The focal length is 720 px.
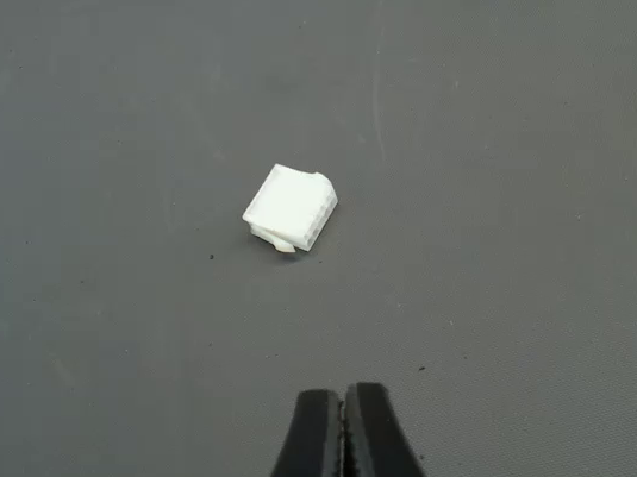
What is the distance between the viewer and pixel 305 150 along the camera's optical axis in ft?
0.905

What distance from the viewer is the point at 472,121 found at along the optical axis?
0.265m

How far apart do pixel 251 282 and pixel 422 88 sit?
0.100 m

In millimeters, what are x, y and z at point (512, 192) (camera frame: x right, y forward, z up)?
(66, 248, 16)

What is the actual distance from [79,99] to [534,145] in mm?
191

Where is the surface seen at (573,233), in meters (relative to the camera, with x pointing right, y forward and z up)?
(0.082, 0.235, 0.002)

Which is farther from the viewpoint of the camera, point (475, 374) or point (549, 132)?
point (549, 132)

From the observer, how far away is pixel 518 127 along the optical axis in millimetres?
260

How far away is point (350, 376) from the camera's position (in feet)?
0.746

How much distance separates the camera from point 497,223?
243mm

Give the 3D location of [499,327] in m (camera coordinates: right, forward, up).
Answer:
(0.056, 0.225, -0.028)

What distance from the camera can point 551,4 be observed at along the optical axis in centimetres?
28.5

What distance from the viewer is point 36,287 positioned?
27.1 centimetres

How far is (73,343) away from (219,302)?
54 millimetres

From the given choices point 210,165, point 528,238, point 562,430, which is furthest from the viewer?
point 210,165

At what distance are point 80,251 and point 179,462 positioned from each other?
3.70 inches

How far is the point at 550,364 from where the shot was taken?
21.6 cm

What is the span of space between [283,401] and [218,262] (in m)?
0.059

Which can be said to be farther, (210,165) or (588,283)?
(210,165)

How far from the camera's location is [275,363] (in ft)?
0.773

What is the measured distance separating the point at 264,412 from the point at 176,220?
8.4 cm

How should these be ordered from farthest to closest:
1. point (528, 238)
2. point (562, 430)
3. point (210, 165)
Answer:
point (210, 165), point (528, 238), point (562, 430)

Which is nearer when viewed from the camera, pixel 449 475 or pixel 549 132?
pixel 449 475
